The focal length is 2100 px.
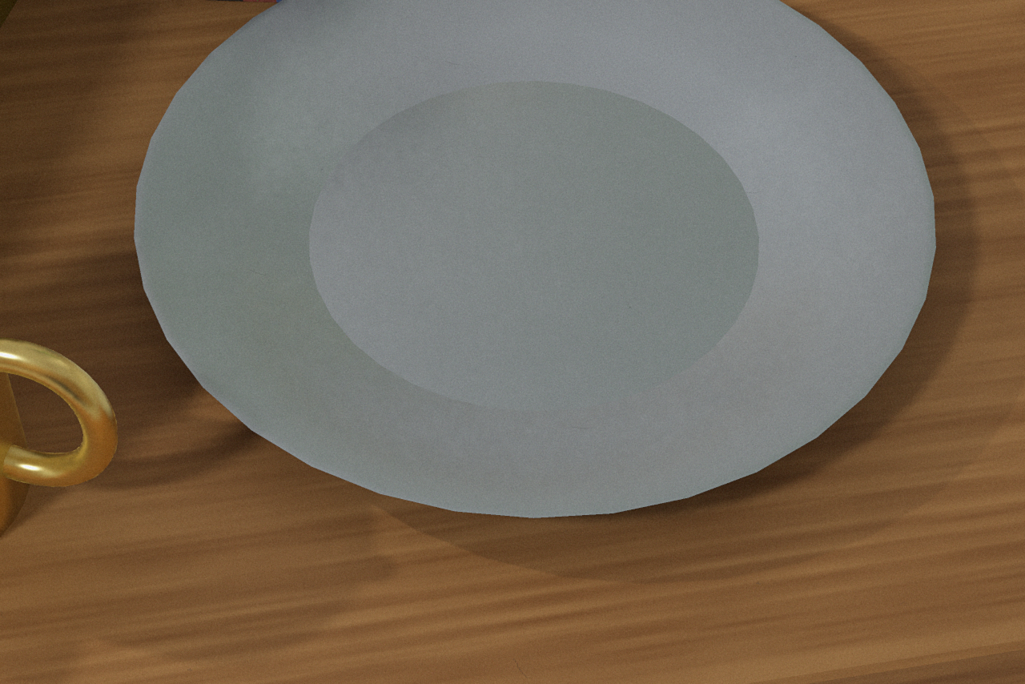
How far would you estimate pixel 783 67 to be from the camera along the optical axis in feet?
2.442

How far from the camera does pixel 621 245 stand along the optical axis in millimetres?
706

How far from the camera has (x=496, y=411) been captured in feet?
2.163

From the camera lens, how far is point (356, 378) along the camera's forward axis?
0.664 meters

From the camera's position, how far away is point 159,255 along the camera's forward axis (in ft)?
2.218

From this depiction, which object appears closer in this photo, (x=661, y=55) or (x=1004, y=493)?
(x=1004, y=493)

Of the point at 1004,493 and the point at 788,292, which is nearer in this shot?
the point at 1004,493

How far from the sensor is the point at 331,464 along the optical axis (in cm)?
62.1

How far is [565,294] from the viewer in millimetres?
692

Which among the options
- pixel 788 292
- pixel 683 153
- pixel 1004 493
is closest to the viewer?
pixel 1004 493

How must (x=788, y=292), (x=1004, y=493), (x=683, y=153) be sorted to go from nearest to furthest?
(x=1004, y=493) < (x=788, y=292) < (x=683, y=153)

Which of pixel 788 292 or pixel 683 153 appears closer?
pixel 788 292

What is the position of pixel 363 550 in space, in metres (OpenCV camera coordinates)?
(-0.045, 0.063, 0.630)

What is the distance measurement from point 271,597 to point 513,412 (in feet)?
0.321

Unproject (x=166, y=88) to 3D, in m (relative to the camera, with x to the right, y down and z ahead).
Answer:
(-0.125, -0.092, 0.760)

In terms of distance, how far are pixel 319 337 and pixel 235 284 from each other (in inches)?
1.31

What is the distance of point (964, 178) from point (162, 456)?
11.60 inches

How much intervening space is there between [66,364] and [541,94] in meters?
0.239

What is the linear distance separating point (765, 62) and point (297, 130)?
16.8cm

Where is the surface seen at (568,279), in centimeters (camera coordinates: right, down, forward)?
(1.8, -2.1, 69.6)

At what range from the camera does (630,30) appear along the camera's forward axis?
764 millimetres

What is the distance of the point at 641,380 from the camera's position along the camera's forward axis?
66.9cm
